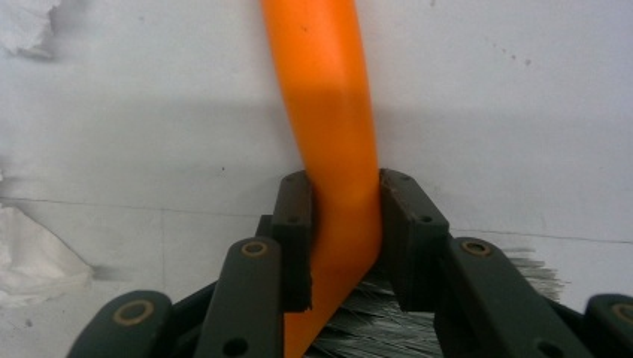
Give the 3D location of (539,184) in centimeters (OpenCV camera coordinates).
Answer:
(7.4, 0.2, 10.7)

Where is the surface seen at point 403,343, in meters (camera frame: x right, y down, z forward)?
(0.027, 0.051, 0.099)

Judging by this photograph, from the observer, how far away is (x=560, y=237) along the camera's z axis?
0.110 meters

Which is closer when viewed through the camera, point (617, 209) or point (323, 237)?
point (323, 237)

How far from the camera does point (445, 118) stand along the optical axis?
4.03 inches

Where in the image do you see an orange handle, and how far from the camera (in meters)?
(329, 112), 0.077 meters

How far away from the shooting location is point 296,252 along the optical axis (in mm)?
71

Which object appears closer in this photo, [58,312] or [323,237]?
[323,237]

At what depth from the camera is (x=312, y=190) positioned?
86 millimetres

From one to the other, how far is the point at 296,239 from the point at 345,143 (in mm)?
26

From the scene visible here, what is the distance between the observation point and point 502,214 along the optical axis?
109 mm

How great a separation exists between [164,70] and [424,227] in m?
0.087

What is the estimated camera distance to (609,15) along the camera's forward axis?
0.096m

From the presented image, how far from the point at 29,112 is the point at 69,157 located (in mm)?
18

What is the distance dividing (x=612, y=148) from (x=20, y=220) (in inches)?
7.70

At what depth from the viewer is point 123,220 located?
0.357 feet

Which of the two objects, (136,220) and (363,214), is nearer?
(363,214)

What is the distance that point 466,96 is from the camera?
0.101m
